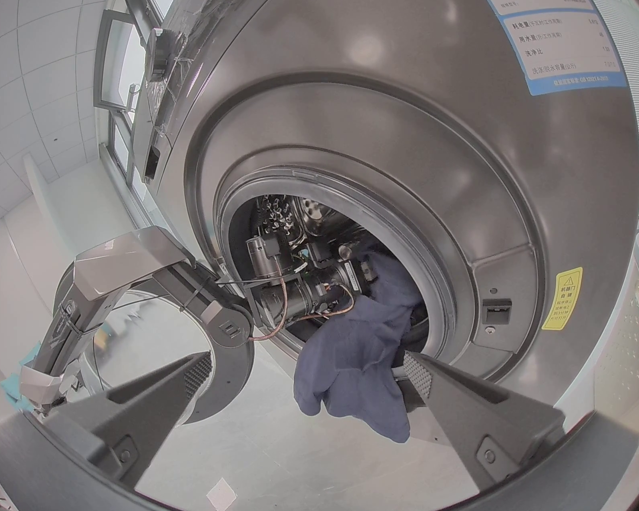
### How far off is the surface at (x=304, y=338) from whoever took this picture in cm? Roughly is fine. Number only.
37

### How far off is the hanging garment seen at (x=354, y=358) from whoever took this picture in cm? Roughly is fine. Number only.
26

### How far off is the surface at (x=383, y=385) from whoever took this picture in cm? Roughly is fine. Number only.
25

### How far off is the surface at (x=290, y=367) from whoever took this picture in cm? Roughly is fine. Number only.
49

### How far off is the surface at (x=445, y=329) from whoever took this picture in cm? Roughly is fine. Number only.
16

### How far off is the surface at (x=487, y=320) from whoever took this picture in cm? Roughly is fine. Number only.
13

